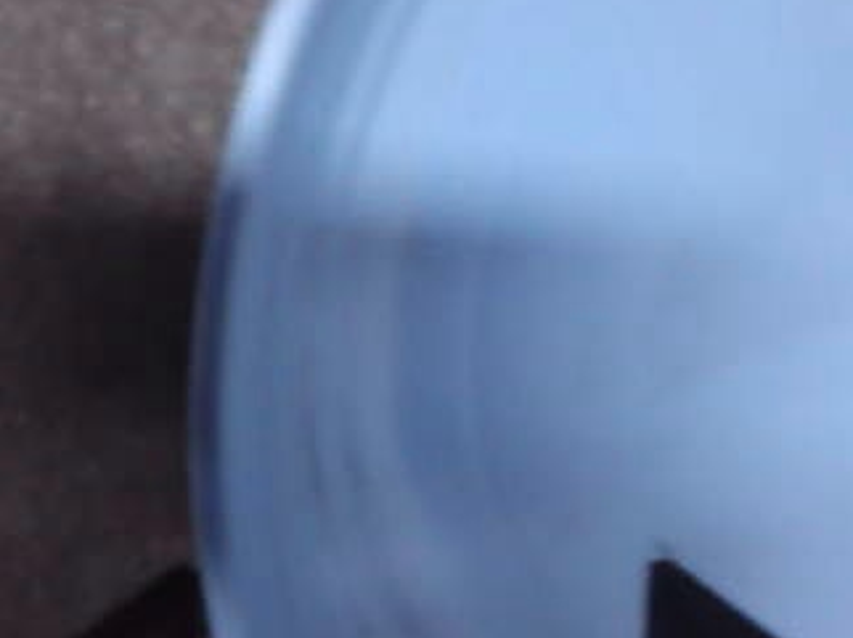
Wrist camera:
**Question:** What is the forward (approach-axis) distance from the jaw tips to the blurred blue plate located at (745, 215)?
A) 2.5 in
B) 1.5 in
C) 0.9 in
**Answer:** B

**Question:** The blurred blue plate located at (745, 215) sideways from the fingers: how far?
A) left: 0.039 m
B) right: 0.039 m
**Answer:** B

